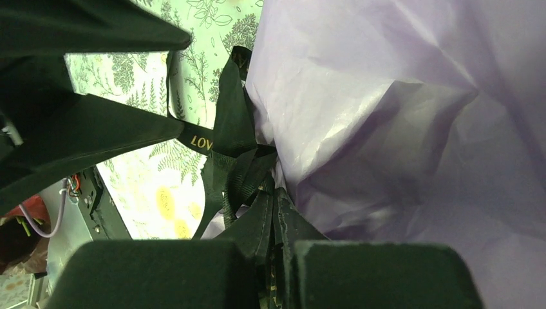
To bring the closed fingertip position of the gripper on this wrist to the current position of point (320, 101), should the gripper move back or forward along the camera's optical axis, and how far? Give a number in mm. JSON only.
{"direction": "back", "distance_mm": 31}

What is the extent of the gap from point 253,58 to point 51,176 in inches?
5.30

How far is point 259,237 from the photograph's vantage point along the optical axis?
7.9 cm

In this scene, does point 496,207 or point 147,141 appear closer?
point 496,207

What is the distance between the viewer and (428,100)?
116 millimetres

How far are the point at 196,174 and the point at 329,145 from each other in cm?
19.2

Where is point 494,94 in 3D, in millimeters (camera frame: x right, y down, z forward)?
(95, -28, 120)

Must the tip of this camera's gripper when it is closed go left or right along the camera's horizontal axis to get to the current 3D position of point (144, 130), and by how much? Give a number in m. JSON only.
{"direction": "left", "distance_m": 0.088}

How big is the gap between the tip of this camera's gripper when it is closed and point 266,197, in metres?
0.026

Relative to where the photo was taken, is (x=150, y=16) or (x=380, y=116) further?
(x=150, y=16)

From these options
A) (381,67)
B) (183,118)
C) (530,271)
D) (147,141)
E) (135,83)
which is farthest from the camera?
(135,83)

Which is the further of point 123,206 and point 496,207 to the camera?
point 123,206

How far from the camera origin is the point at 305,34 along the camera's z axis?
121 millimetres

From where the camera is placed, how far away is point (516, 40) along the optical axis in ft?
0.374

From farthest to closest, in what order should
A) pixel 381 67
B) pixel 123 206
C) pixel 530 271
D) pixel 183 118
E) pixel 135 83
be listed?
pixel 123 206
pixel 135 83
pixel 183 118
pixel 530 271
pixel 381 67

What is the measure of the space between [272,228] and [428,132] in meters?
0.085

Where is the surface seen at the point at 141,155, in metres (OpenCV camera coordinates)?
(-0.164, -0.003, 0.340)

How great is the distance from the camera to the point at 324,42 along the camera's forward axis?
11.7 cm

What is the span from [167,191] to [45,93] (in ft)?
0.548

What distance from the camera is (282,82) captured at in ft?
0.424

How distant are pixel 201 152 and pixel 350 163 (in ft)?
0.526

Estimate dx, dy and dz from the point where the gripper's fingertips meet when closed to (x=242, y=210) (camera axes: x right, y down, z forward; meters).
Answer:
(-0.016, 0.008, -0.009)

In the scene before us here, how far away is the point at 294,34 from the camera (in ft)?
0.406

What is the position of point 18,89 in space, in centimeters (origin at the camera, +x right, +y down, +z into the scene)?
(-14.0, -3.7, 15.0)

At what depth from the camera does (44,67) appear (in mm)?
163

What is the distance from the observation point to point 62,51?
0.386 ft

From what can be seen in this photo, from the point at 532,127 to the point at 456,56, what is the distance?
1.79 inches
